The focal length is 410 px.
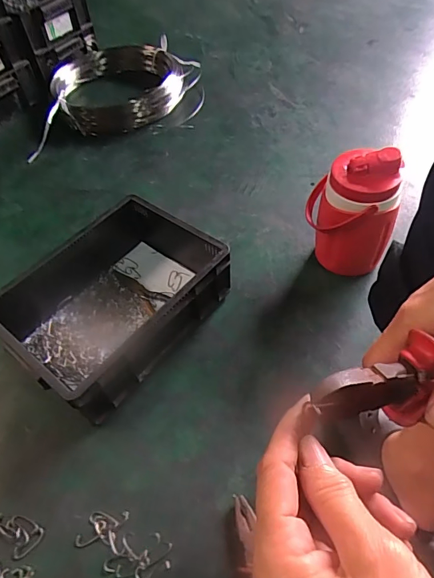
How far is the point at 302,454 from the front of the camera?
0.624ft

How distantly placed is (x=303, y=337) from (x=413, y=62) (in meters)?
1.03

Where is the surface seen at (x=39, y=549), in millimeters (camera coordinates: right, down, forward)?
(-228, 335, 529)

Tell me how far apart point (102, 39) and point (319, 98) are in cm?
97.2

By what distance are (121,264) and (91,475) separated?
0.39 metres

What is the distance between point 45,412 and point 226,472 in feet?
0.99

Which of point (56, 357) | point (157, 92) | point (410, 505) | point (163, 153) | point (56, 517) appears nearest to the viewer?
point (410, 505)

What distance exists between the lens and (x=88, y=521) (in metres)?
0.55

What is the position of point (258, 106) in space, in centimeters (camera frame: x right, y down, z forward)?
(11.5, -50.9, 114.5)

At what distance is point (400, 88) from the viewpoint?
1160 mm

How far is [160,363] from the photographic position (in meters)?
0.67

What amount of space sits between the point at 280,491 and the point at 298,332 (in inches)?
21.21

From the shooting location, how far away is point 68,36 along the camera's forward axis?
1232mm

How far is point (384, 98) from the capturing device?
3.694 feet

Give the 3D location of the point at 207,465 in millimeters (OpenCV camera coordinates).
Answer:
(-13, 248, 577)

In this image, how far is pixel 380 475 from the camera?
186 mm

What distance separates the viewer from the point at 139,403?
24.75 inches

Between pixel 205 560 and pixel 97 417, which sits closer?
pixel 205 560

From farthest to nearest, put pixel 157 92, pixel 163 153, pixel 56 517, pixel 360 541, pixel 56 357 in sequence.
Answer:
pixel 157 92, pixel 163 153, pixel 56 357, pixel 56 517, pixel 360 541

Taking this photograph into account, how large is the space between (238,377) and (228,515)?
0.633 ft

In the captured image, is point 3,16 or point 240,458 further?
point 3,16

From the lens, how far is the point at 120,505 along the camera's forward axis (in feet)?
1.82
